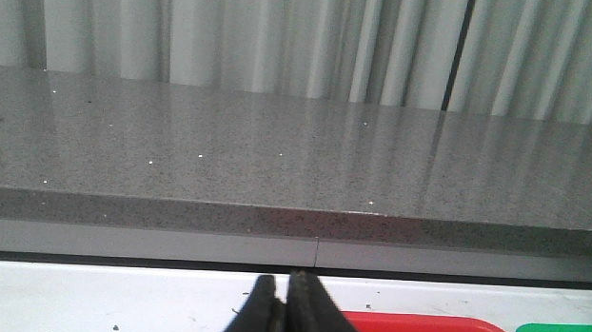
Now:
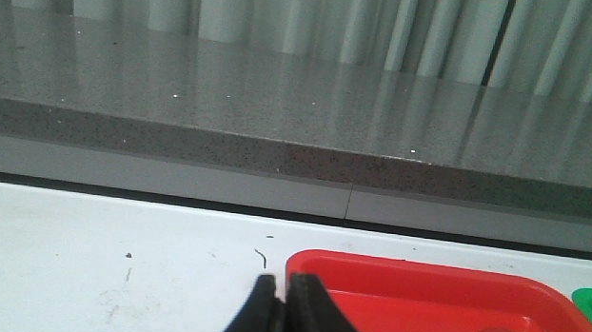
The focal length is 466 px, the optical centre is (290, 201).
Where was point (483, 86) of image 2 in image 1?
[442, 111]
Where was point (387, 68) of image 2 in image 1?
[353, 100]
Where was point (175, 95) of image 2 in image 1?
[150, 161]
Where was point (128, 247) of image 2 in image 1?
[114, 319]
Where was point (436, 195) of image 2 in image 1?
[395, 241]
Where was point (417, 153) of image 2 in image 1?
[375, 205]
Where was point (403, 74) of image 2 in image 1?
[367, 106]
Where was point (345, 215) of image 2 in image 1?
[314, 263]
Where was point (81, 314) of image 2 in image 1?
out of view
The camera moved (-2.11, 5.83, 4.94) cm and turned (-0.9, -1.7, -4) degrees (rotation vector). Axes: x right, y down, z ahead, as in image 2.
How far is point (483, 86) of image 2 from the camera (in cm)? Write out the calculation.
In image 1: (442, 111)
Lens distortion: small
With the camera's turn undone = (442, 111) rotated by (0.9, 1.7, 4) degrees = (464, 114)
Disparity in y = 114 - 86 = 28 px
Pixels from centre = 114 - 201 = -87 px
Depth = (focal length × move down - pixels from centre × move ahead) / disparity = (466 × 5.83 - (-87) × 4.94) / 28 = (2716.78 - (-429.78)) / 28 = 3146.56 / 28 = 112.4 cm
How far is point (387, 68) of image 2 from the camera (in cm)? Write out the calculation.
In image 1: (353, 100)
Lens distortion: small
With the camera's turn undone = (353, 100) rotated by (0.9, 1.7, 4) degrees = (375, 97)
Disparity in y = 97 - 68 = 29 px
Pixels from centre = 97 - 201 = -104 px
Depth = (focal length × move down - pixels from centre × move ahead) / disparity = (466 × 5.83 - (-104) × 4.94) / 29 = (2716.78 - (-513.76)) / 29 = 3230.54 / 29 = 111.4 cm
